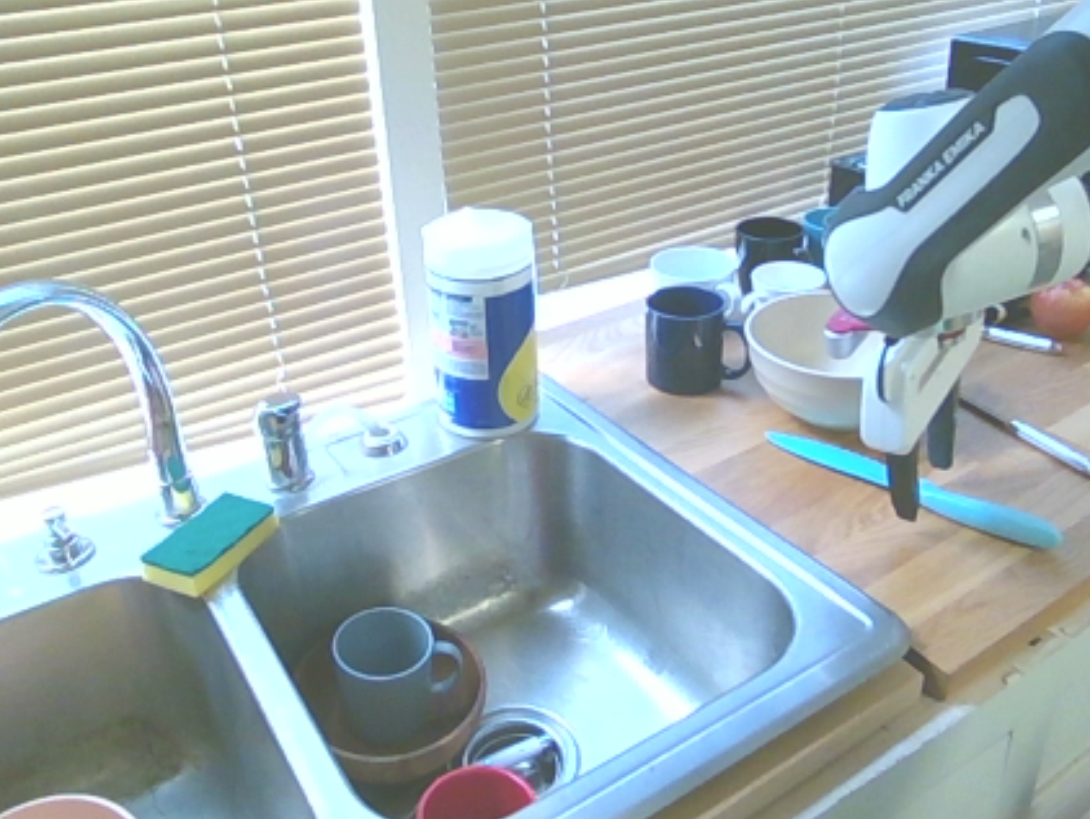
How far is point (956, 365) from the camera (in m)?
0.855
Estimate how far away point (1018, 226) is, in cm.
65.6
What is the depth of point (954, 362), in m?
0.849
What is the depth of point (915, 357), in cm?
76.8
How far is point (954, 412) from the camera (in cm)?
89.4
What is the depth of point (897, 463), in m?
0.827
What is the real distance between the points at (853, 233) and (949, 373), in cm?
24.5
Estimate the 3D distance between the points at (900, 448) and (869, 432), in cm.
2.4
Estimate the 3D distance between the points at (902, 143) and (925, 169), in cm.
14.5
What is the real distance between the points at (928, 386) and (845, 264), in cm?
19.0
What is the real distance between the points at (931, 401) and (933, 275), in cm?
22.0
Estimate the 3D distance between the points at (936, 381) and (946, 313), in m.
0.171
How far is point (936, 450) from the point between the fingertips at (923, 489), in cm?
4.3
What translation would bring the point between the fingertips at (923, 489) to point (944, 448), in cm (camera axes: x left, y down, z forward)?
-2.5, -3.3, 1.8
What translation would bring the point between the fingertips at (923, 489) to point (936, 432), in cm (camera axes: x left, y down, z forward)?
-1.8, -4.7, 1.6
